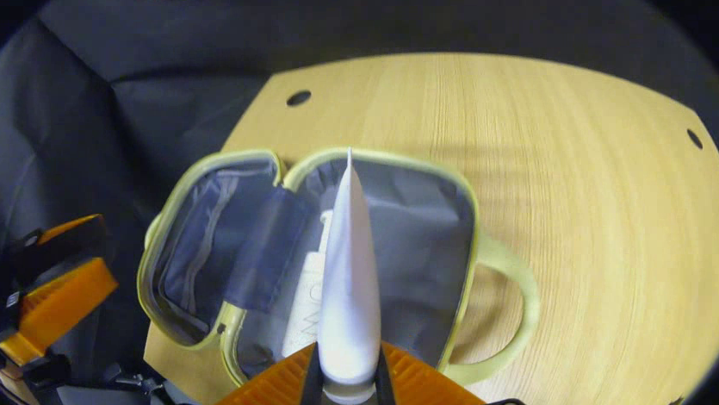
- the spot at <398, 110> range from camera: 0.431 meters
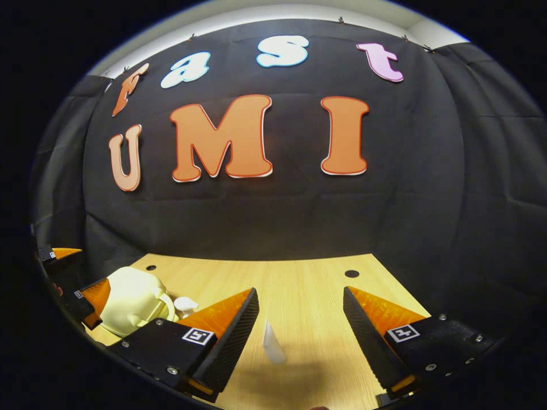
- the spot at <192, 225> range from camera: 0.665 meters
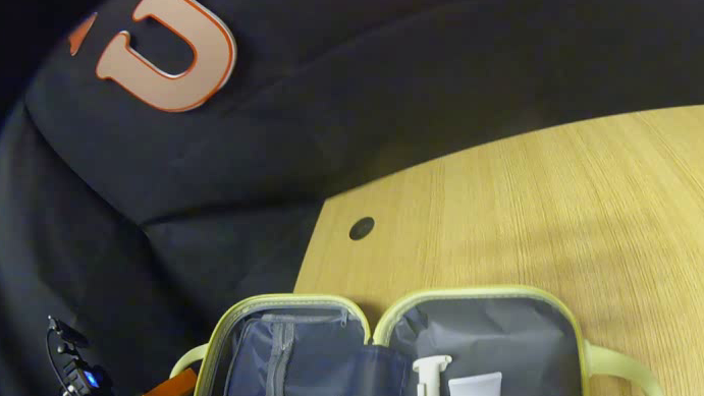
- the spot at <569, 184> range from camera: 0.406 meters
